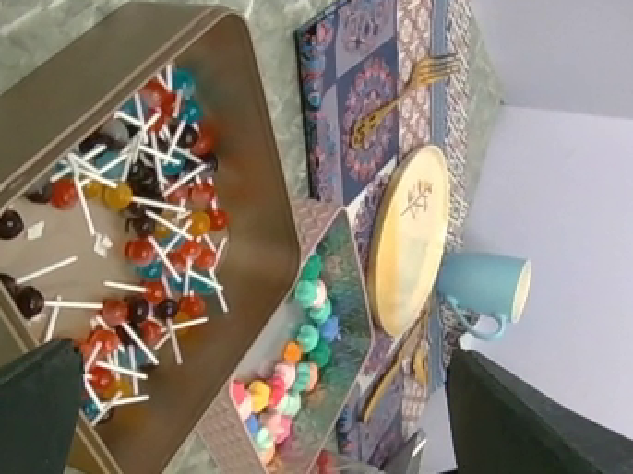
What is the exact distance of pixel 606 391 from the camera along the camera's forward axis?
945 millimetres

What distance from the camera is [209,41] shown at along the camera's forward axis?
37.2 centimetres

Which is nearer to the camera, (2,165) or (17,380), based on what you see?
(17,380)

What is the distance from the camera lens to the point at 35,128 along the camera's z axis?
0.28 metres

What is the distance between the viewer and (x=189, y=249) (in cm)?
42.4

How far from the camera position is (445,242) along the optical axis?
933 mm

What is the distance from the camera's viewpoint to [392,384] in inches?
33.69

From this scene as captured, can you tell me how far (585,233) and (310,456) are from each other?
0.60 meters

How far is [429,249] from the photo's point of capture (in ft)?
2.75

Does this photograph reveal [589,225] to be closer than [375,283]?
No

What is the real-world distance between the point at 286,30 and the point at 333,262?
186 millimetres

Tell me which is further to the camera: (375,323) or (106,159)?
(375,323)

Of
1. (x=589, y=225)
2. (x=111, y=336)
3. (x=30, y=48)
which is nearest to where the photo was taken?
(x=30, y=48)

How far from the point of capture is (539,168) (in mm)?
1049

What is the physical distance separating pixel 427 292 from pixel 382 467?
8.99 inches

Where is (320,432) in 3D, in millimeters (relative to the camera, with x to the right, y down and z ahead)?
(3, 160, 583)

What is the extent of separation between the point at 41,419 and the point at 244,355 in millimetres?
298

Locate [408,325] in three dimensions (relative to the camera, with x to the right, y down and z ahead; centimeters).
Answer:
(10.5, 10.2, 82.6)

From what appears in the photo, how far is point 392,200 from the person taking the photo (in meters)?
0.71

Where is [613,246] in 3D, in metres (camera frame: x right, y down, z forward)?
(0.400, 0.013, 0.985)

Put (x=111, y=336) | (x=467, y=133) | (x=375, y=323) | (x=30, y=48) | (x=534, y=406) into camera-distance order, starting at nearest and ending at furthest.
(x=534, y=406) → (x=30, y=48) → (x=111, y=336) → (x=375, y=323) → (x=467, y=133)

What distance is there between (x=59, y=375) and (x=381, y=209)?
1.923 feet
